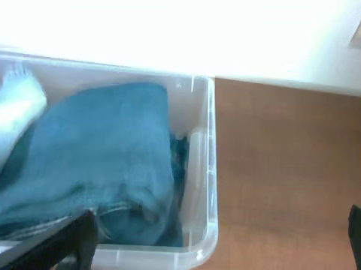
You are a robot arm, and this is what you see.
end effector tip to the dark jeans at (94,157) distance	0.189m
